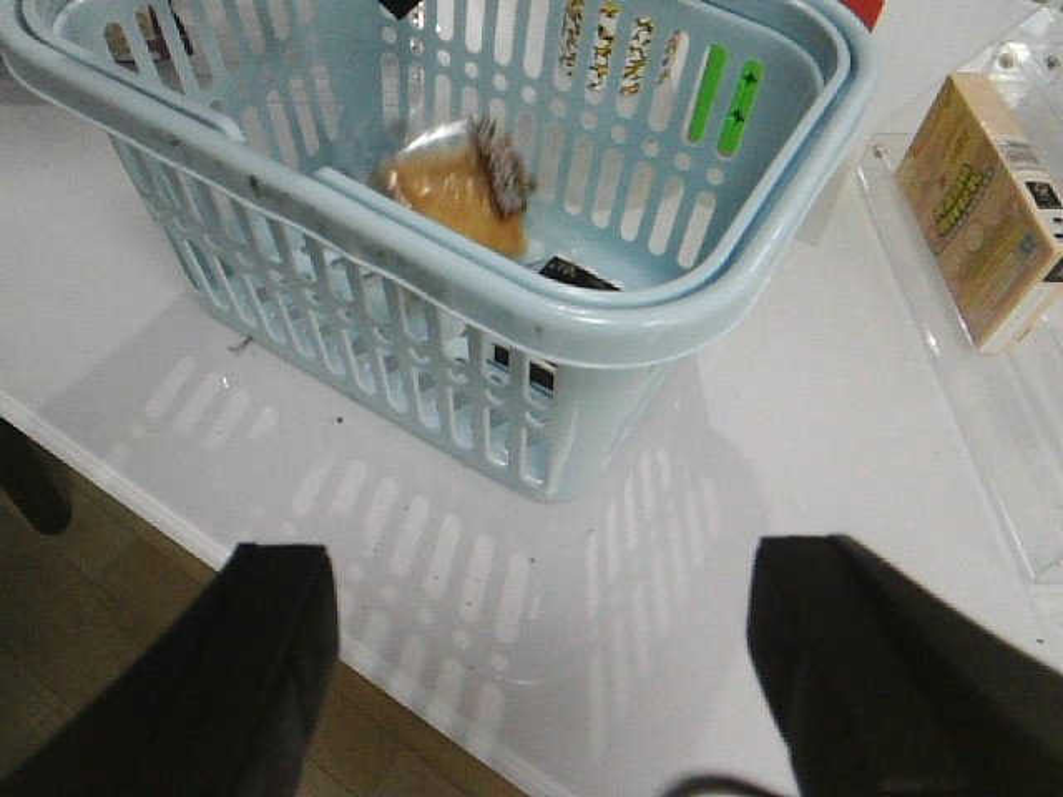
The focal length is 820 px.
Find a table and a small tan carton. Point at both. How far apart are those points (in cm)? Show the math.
Table: pixel (698, 482), depth ≈ 42.4 cm
Small tan carton: pixel (997, 206), depth ≈ 46.0 cm
Difference in the image plane ≈ 22.9 cm
Depth difference = 46.0 - 42.4 = 3.6 cm
Straight-line distance = √(difference in the image plane² + depth difference²) = √(22.9² + 3.6²) = 23.2 cm
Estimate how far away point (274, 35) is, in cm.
43.7
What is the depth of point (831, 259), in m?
0.527
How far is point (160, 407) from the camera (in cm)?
42.5
